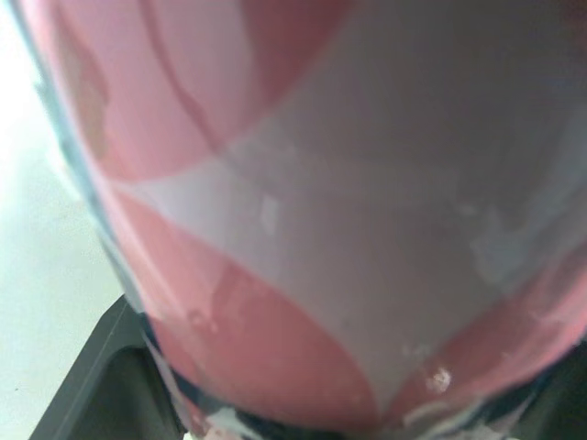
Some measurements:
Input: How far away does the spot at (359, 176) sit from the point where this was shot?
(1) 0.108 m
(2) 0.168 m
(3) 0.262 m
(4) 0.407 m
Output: (1)
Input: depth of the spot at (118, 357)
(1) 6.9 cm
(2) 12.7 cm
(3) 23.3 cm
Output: (1)
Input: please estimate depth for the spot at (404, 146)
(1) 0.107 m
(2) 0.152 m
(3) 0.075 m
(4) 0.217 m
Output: (1)
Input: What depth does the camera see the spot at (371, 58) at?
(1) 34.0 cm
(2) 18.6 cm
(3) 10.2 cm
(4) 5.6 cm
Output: (3)
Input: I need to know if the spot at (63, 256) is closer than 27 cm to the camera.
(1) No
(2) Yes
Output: (2)
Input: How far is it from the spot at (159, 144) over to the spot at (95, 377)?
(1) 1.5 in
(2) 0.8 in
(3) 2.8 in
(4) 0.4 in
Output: (3)
